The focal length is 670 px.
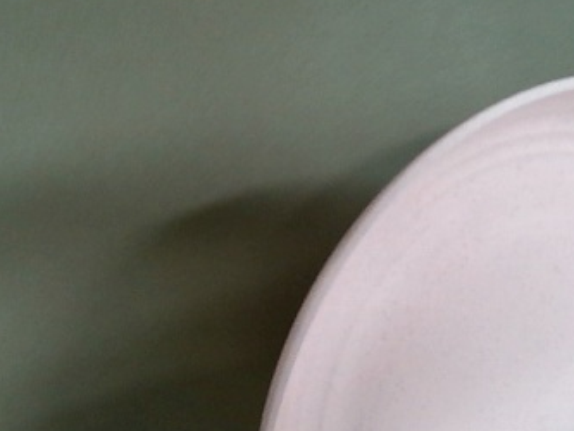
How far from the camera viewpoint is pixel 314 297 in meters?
0.146

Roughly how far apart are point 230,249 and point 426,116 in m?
0.085

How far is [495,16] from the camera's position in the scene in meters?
0.248

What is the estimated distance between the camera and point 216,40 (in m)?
0.209

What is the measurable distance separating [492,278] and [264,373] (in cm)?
7.8

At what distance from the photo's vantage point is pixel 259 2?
21.3 centimetres

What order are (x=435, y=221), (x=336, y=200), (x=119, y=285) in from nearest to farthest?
(x=435, y=221) < (x=119, y=285) < (x=336, y=200)

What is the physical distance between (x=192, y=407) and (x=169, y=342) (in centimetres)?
2.2

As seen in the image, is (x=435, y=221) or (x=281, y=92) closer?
(x=435, y=221)

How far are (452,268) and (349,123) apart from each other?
67mm

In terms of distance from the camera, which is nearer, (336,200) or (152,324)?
(152,324)

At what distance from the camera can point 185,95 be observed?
0.205 metres

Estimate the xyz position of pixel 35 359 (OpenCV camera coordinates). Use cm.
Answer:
(-7.2, 4.1, 18.9)

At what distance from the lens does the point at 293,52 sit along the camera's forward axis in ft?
0.715

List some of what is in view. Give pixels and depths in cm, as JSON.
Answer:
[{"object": "plate", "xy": [573, 380], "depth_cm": 20.1}]

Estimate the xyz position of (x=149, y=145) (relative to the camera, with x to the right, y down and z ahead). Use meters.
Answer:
(-0.041, -0.020, 0.201)

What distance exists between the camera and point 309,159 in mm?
220

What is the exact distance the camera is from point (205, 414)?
0.681 feet
